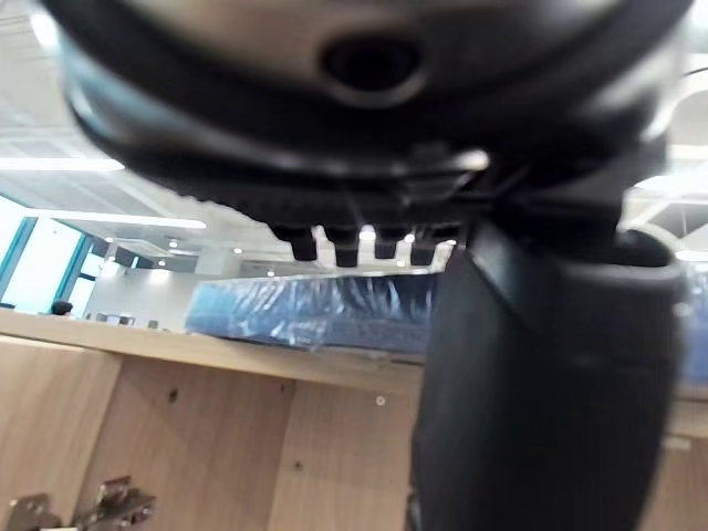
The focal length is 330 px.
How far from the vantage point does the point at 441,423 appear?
0.07 meters

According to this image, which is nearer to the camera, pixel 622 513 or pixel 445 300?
pixel 622 513

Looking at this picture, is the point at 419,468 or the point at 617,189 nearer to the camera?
the point at 617,189

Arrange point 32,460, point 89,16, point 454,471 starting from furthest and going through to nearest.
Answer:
point 32,460
point 454,471
point 89,16

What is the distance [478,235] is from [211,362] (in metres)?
0.13

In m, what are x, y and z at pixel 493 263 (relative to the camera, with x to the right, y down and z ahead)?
(0.021, -0.004, 0.054)

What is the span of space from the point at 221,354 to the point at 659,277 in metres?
0.15

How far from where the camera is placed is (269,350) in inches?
5.50

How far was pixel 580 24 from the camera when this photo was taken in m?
0.04

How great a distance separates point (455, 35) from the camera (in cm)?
4.0

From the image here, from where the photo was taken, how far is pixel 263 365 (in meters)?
0.14

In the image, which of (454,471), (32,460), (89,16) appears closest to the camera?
(89,16)

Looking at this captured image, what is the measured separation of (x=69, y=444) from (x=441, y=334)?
16.3cm

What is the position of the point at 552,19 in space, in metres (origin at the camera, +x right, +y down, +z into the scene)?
(0.023, -0.033, 0.040)

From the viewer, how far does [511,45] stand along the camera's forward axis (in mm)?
42

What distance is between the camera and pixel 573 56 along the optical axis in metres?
0.04

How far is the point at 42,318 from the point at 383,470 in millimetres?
342

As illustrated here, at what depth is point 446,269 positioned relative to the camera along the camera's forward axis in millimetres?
85

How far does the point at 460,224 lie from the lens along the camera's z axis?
0.222 ft

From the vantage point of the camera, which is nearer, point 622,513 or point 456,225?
point 622,513

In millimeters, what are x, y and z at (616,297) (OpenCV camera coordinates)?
(34, 1, 46)

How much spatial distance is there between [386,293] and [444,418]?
62mm

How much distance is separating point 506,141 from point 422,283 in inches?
2.55
